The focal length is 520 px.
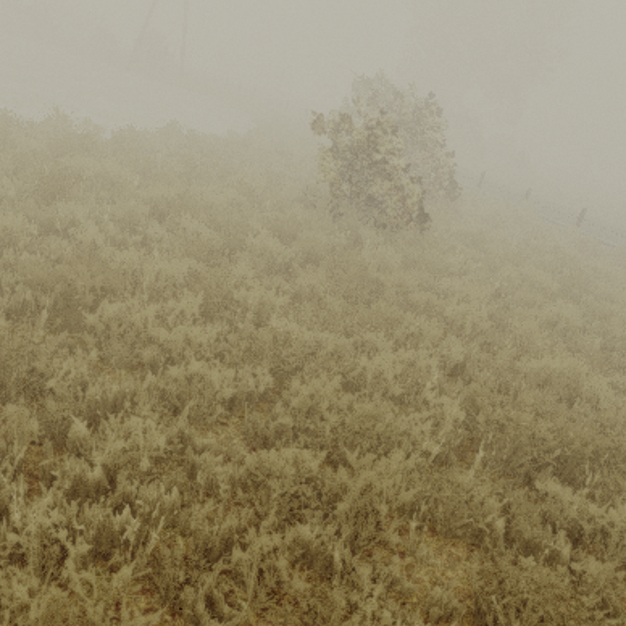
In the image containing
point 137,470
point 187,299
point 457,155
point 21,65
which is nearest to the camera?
point 137,470

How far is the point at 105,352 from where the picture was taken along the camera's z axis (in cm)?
490

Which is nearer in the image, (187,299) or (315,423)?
(315,423)

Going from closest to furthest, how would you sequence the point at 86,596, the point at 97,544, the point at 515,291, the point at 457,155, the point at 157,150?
the point at 86,596, the point at 97,544, the point at 515,291, the point at 157,150, the point at 457,155

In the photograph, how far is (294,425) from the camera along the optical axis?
445cm

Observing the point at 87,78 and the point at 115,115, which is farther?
the point at 87,78

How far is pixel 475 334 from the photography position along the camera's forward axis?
23.2ft

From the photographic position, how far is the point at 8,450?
3488 mm

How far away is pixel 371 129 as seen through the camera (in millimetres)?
10481

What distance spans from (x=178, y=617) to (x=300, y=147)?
18.8m

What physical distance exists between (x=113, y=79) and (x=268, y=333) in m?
32.3

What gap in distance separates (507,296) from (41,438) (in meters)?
8.36

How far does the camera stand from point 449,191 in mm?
16009

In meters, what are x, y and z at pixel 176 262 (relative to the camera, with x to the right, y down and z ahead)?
(-1.61, -0.61, 6.30)

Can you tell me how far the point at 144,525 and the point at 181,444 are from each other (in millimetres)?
652

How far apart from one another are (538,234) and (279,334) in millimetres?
12347

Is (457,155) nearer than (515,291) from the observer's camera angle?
No

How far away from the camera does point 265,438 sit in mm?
4364

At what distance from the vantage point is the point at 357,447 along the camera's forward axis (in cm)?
418

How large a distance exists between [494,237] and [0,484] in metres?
12.6

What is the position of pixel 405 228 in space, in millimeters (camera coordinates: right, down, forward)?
(2003, -1800, 10872)

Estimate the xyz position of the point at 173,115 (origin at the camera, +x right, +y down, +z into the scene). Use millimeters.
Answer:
(-6265, -9001, 24035)
